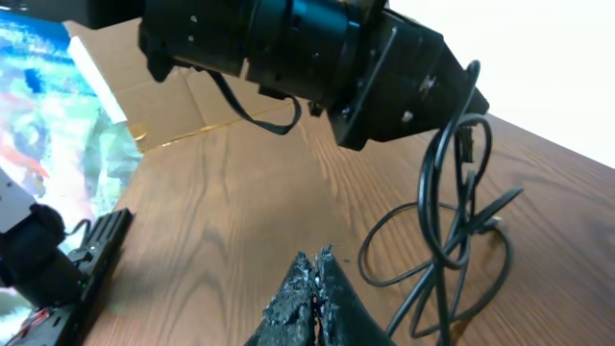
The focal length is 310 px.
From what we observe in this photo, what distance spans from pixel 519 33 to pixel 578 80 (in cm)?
11.9

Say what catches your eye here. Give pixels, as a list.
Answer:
- hanging cables (447, 221)

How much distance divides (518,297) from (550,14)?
0.38 meters

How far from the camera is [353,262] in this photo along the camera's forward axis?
0.39 meters

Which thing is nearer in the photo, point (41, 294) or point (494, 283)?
point (494, 283)

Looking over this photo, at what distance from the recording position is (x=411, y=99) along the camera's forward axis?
0.15m

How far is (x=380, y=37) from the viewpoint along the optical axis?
0.15 meters

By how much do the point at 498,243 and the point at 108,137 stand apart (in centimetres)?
97.5

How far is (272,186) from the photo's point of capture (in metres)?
0.58

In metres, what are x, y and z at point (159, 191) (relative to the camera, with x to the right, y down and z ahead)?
(-0.320, 0.045, 0.686)

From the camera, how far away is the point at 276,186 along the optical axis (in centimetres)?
58.2

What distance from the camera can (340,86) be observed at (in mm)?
161

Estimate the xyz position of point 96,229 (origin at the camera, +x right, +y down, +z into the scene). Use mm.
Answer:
(-380, 105, 564)

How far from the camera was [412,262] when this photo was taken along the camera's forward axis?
36.5 cm

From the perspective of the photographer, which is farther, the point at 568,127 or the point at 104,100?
the point at 104,100

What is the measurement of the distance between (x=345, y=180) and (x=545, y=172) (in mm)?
289

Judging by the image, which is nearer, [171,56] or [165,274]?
[171,56]

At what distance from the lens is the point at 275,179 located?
1.989ft
